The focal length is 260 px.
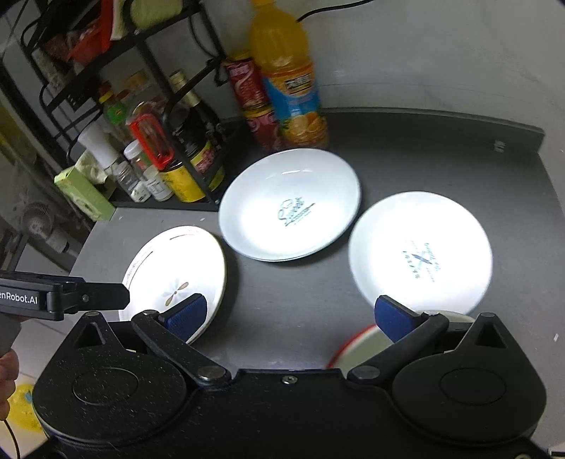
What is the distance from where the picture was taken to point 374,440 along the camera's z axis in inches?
1.39

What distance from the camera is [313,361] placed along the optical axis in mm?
260

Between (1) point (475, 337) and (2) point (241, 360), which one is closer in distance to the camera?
(1) point (475, 337)

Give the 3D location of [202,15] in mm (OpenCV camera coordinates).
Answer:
(-135, -343, 288)

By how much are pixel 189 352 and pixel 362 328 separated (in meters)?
0.240

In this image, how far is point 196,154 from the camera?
0.362 metres

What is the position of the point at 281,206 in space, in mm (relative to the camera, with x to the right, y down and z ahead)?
(-11, -40, 383)

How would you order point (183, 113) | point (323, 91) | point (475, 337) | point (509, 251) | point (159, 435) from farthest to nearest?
1. point (323, 91)
2. point (183, 113)
3. point (509, 251)
4. point (475, 337)
5. point (159, 435)

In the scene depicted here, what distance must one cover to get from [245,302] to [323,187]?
0.191 metres

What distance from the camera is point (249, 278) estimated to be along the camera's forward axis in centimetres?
33.9

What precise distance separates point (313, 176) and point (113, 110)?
1.239 feet

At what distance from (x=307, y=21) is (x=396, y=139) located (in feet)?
0.807

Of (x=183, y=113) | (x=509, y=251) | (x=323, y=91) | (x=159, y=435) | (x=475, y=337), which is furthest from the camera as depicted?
(x=323, y=91)

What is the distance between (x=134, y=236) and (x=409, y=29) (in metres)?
0.594

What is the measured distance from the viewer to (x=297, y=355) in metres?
0.269

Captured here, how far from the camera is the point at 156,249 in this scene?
0.383 m

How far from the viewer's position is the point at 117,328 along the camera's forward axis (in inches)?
2.90

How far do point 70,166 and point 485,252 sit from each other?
0.767 metres

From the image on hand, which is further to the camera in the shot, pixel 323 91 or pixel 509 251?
pixel 323 91

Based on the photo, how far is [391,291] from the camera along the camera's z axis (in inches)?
10.68

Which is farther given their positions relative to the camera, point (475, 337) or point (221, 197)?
point (221, 197)

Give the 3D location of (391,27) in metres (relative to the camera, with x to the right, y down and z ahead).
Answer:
(0.147, -0.294, 0.267)

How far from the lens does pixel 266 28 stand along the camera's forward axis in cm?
25.8
